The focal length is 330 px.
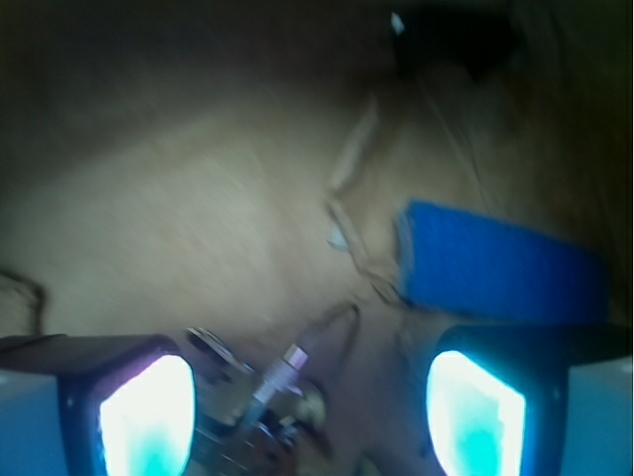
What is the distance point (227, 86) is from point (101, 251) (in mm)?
66

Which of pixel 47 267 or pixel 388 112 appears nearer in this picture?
pixel 47 267

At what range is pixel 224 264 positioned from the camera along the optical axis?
0.338 ft

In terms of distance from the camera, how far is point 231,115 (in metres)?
0.11

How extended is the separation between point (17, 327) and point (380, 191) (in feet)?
0.40

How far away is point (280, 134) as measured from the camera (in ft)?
0.36

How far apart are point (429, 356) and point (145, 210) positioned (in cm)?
10.4

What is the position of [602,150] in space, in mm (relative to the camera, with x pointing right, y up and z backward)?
(87, 27, -85)

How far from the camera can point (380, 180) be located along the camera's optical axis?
0.367ft

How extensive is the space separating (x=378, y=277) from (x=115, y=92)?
100 millimetres

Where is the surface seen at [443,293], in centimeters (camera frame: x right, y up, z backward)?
(3.9, -1.4, -8.9)

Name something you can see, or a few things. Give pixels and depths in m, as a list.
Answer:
- silver keys (261, 407): 0.098 m
- blue block (494, 267): 0.089 m

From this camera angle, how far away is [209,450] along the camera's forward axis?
3.67 inches

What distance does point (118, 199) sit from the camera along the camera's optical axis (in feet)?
0.33

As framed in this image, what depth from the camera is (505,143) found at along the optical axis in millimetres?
107

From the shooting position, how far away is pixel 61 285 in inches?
3.68
